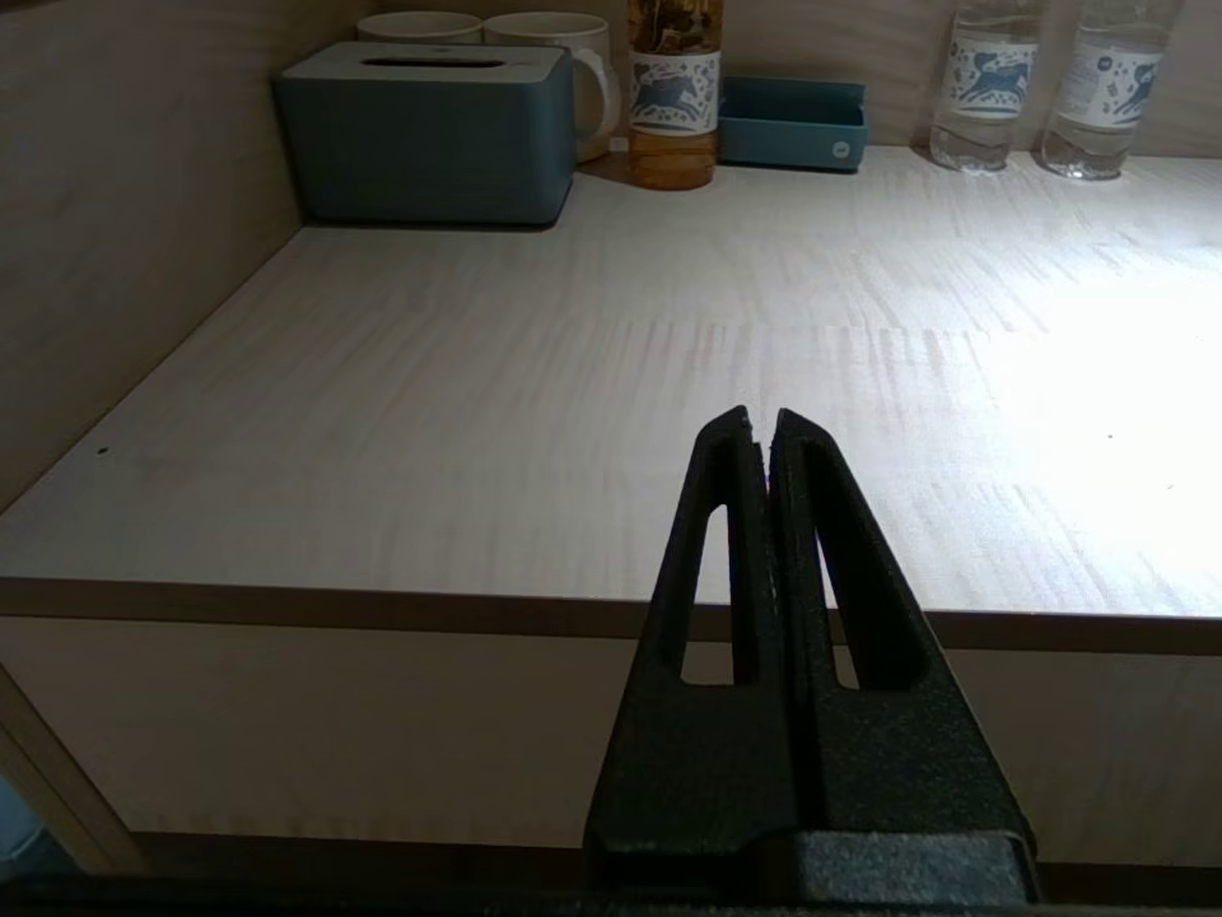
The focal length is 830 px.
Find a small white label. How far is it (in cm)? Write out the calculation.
Position in the image: (987, 78)
Opposite edges: (947, 70), (1028, 85)
Span in pixels = √((1028 − 947)² + (85 − 70)²) = 82 px
True span ≈ 5.6 cm
Distance = focal length × true span ÷ span in pixels = 830 × 5.6 ÷ 82 = 56.7 cm
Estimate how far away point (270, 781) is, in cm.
33.5
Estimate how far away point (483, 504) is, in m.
0.308
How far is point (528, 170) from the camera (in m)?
0.464
